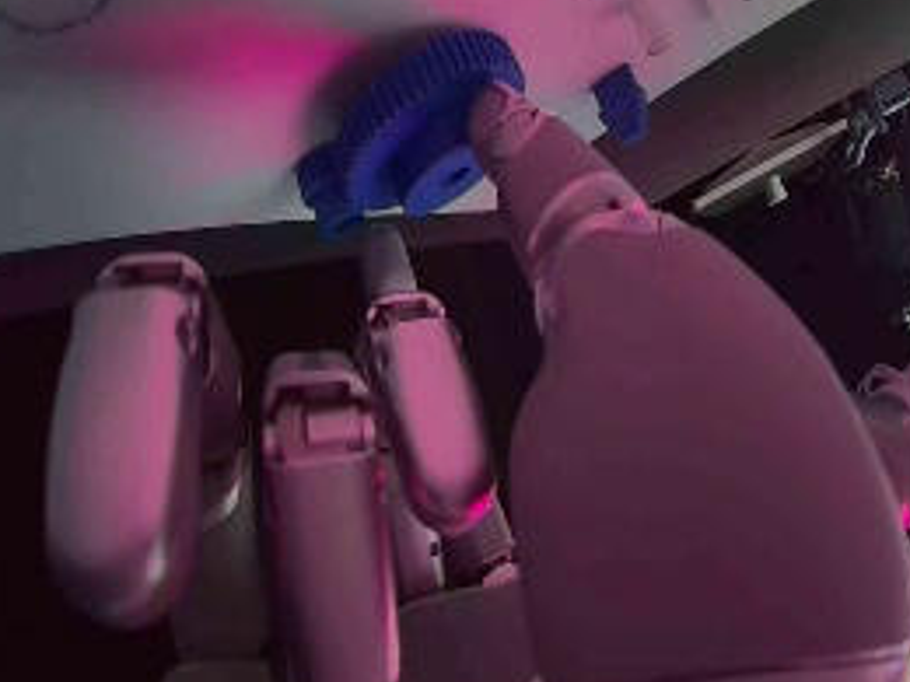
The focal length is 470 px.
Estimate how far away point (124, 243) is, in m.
0.125
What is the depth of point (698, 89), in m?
0.272
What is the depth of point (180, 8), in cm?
7.0
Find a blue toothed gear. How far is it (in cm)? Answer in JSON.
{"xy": [407, 148], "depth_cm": 12.9}
